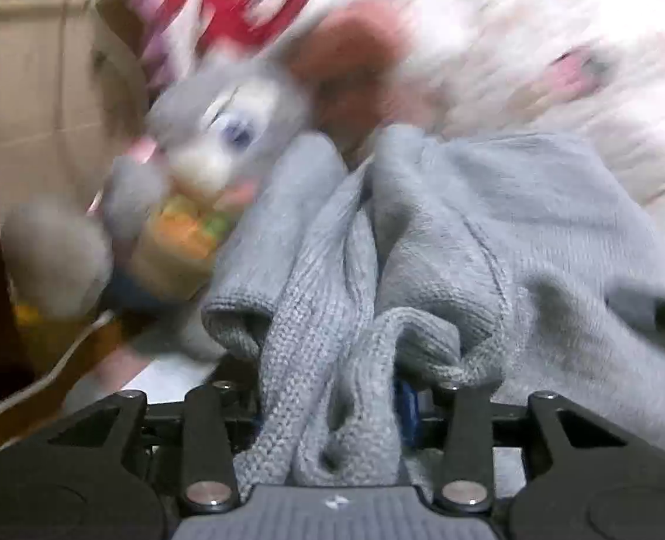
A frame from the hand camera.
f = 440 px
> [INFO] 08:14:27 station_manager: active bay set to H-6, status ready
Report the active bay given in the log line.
H-6
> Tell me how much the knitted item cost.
Can't tell from the photo.
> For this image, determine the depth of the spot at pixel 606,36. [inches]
14.7
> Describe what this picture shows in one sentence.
A black gripper holds a bunched-up grey knitted garment, with a grey plush toy and a fluffy white item blurred in the background.
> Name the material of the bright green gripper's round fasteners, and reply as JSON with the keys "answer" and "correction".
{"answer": "they look like metal", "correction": "the gripper is black and dark grey, not bright green"}
